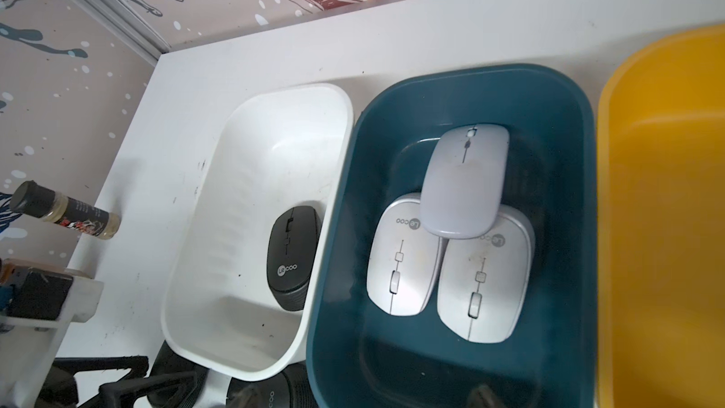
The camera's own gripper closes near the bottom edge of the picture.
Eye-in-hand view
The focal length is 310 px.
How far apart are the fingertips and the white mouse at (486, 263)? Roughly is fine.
Close to 15 centimetres.
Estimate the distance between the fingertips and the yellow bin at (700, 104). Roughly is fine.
The fingertips are 29 centimetres from the yellow bin at (700, 104).
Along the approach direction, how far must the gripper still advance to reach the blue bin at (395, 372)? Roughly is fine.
Around 11 centimetres forward.
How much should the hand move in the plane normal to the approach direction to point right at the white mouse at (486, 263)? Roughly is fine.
The in-plane displacement from the gripper axis to the white mouse at (486, 263) amounts to 8 centimetres right and 3 centimetres down.
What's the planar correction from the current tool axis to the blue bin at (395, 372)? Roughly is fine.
The sideways and vertical offset from the gripper's axis to the blue bin at (395, 372) is 2 centimetres right and 12 centimetres down.
